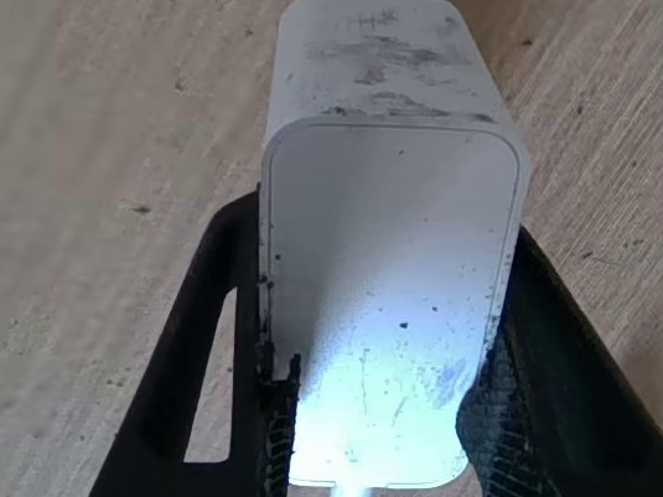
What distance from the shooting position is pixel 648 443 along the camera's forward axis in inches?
3.24

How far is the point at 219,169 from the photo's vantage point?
0.143 meters

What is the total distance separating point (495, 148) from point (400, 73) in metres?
0.016

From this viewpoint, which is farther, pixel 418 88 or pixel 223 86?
pixel 223 86

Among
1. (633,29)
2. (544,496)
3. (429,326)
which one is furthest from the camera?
(633,29)

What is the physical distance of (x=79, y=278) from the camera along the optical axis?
149 mm

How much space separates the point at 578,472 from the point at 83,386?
0.346 ft

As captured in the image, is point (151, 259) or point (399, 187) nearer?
point (399, 187)

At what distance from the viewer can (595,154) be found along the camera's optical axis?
143mm

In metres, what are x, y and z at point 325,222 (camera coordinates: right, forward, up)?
(-0.001, 0.091, 0.003)

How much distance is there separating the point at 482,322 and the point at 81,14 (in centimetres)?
8.6

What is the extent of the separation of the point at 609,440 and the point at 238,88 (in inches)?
3.33

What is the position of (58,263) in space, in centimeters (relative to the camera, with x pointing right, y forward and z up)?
(-5.1, 14.8, -0.3)

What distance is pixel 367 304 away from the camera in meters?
0.097

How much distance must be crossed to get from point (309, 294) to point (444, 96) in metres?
0.028

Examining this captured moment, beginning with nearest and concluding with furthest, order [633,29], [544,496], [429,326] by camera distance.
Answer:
[544,496]
[429,326]
[633,29]

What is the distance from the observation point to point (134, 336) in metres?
0.152

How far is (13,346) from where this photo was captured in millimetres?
153

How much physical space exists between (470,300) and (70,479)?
0.340 feet

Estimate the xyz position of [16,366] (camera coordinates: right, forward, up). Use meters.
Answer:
(-0.062, 0.154, -0.023)

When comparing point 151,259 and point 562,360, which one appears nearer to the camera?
point 562,360

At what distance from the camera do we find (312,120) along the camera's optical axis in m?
0.086

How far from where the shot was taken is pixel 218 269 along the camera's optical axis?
0.357ft
